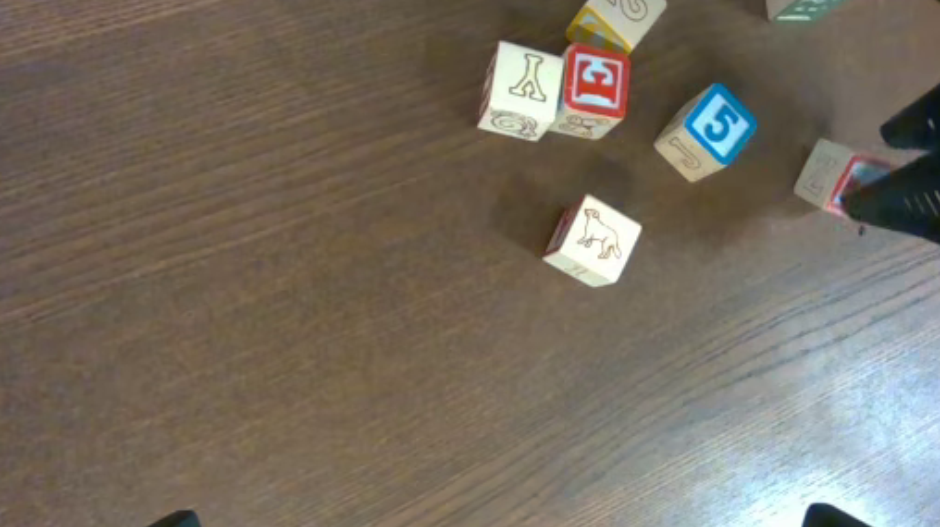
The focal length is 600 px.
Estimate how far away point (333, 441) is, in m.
0.271
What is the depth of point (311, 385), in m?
0.269
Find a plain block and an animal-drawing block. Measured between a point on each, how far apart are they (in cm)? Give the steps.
Plain block: pixel (520, 91), depth ~ 26.2 cm
Animal-drawing block: pixel (593, 239), depth ~ 26.8 cm
Difference in the image plane ~ 7.2 cm
Depth difference = 26.8 - 26.2 = 0.6 cm
Total distance = sqrt(difference in the image plane**2 + depth difference**2) = sqrt(7.2**2 + 0.6**2) = 7.2 cm
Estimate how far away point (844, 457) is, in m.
0.332
